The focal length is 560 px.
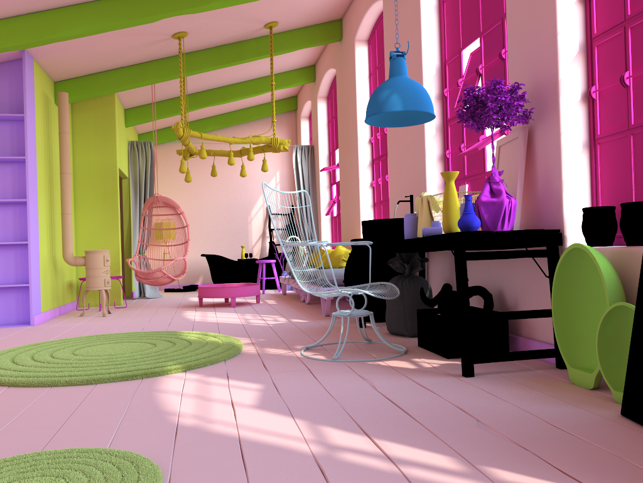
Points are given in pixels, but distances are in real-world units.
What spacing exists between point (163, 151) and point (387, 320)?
27.7 ft

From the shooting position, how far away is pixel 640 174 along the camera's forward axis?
3.00 m

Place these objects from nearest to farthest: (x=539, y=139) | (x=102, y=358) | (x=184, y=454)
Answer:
1. (x=184, y=454)
2. (x=539, y=139)
3. (x=102, y=358)

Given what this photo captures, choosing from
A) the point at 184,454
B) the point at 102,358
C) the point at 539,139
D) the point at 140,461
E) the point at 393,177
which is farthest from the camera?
the point at 393,177

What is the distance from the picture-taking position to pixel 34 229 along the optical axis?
633 cm

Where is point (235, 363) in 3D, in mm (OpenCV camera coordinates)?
(-579, 772, 3736)

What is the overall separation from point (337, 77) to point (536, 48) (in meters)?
5.36

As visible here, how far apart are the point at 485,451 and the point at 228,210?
1045 centimetres

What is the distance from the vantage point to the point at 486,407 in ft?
8.27

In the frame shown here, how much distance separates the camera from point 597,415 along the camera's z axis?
2358mm

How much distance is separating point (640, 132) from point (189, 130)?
5316mm

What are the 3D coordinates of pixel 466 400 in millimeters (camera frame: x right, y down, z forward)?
(688, 723, 2637)

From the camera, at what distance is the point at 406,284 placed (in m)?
4.62

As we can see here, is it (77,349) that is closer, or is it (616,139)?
(616,139)

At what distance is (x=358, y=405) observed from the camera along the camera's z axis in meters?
2.62

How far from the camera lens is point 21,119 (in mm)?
6345

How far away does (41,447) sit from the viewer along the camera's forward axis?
2186 millimetres

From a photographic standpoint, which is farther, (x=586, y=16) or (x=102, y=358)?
(x=102, y=358)

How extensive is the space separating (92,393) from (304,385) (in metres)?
1.15

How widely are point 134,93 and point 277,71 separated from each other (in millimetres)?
2523

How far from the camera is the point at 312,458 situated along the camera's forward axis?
199 cm

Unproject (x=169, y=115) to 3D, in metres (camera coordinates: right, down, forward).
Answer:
(-2.63, -2.29, 9.65)

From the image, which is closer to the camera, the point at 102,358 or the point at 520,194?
the point at 520,194
